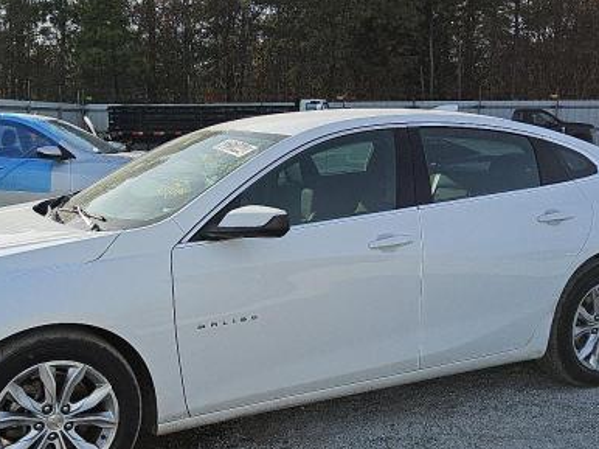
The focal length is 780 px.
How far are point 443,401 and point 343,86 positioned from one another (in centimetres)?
4058

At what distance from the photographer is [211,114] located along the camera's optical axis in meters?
26.1

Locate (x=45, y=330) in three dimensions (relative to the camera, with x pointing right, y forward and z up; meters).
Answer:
(-0.99, 2.96, -0.41)

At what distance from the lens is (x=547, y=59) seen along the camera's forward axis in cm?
4532

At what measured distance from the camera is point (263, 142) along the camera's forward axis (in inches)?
149

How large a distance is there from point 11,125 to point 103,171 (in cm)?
134

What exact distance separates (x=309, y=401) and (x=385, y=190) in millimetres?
1088

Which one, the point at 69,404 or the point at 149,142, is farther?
the point at 149,142

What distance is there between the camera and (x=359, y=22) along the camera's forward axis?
42.7 meters

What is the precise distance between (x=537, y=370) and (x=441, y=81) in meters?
42.9

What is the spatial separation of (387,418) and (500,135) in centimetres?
164

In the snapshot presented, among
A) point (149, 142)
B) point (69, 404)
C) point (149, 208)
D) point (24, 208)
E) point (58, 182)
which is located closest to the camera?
point (69, 404)

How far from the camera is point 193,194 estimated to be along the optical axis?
3.50 metres

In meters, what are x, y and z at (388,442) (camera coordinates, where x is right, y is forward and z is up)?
(0.42, 3.73, -1.04)

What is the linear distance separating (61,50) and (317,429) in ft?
151

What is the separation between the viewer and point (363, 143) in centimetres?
393

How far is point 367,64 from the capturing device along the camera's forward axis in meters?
44.0

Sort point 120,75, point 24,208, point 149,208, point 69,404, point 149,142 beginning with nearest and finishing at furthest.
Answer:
point 69,404, point 149,208, point 24,208, point 149,142, point 120,75

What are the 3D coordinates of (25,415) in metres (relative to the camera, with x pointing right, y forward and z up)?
(-1.08, 2.95, -0.75)

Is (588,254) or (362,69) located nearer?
(588,254)

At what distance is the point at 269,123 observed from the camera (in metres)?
4.17

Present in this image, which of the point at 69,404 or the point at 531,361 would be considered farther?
the point at 531,361

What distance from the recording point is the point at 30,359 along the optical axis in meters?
2.91
